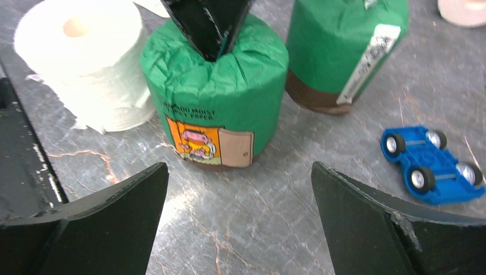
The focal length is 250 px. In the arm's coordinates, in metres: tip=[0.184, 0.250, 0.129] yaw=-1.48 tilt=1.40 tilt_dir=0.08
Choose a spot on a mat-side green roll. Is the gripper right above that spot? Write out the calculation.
Mat-side green roll: at (218, 97)
Where the gripper would land: (235, 212)
Gap right in the image ≈ -0.016 m
Gap up in the image ≈ 0.050 m
Image right, in the arm's axes = (cos(yaw), sin(yaw)) = (cos(-1.48), sin(-1.48)) = (0.091, -0.996)
Image up, in the arm's axes = (-sin(yaw), cos(yaw)) = (0.996, 0.091)
Move = gap right × image right + gap up × image up = -0.016 × (0.091, -0.996) + 0.050 × (0.996, 0.091) = (0.048, 0.020) m
New position = tip + move = (0.184, 0.250) + (0.048, 0.020) = (0.232, 0.270) m
Distance to move = √(0.048² + 0.020²) = 0.052 m
Lined up (within 0.02 m)? 0.052 ≥ 0.02, so no
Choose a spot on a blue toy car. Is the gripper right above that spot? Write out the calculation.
Blue toy car: at (442, 180)
Where the gripper would land: (235, 212)
Gap right in the image ≈ 0.204 m
Gap up in the image ≈ 0.026 m
Image right, in the arm's axes = (cos(yaw), sin(yaw)) = (cos(-1.48), sin(-1.48)) = (0.091, -0.996)
Image up, in the arm's axes = (-sin(yaw), cos(yaw)) = (0.996, 0.091)
Move = gap right × image right + gap up × image up = 0.204 × (0.091, -0.996) + 0.026 × (0.996, 0.091) = (0.044, -0.201) m
New position = tip + move = (0.184, 0.250) + (0.044, -0.201) = (0.228, 0.049) m
Distance to move = √(0.044² + (-0.201)²) = 0.206 m
Lined up (within 0.02 m)? 0.206 ≥ 0.02, so no
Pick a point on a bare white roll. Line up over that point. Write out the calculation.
Bare white roll: at (79, 37)
Where the gripper would land: (235, 212)
Gap right in the image ≈ -0.153 m
Gap up in the image ≈ 0.140 m
Image right, in the arm's axes = (cos(yaw), sin(yaw)) = (cos(-1.48), sin(-1.48)) = (0.091, -0.996)
Image up, in the arm's axes = (-sin(yaw), cos(yaw)) = (0.996, 0.091)
Move = gap right × image right + gap up × image up = -0.153 × (0.091, -0.996) + 0.140 × (0.996, 0.091) = (0.126, 0.165) m
New position = tip + move = (0.184, 0.250) + (0.126, 0.165) = (0.310, 0.415) m
Distance to move = √(0.126² + 0.165²) = 0.208 m
Lined up to begin with (within 0.02 m)? 0.208 ≥ 0.02, so no
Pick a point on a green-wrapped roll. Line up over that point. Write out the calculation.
Green-wrapped roll: at (347, 32)
Where the gripper would land: (235, 212)
Gap right in the image ≈ 0.094 m
Gap up in the image ≈ 0.130 m
Image right, in the arm's axes = (cos(yaw), sin(yaw)) = (cos(-1.48), sin(-1.48)) = (0.091, -0.996)
Image up, in the arm's axes = (-sin(yaw), cos(yaw)) = (0.996, 0.091)
Move = gap right × image right + gap up × image up = 0.094 × (0.091, -0.996) + 0.130 × (0.996, 0.091) = (0.138, -0.082) m
New position = tip + move = (0.184, 0.250) + (0.138, -0.082) = (0.322, 0.168) m
Distance to move = √(0.138² + (-0.082)²) = 0.161 m
Lined up to begin with (within 0.02 m)? 0.161 ≥ 0.02, so no
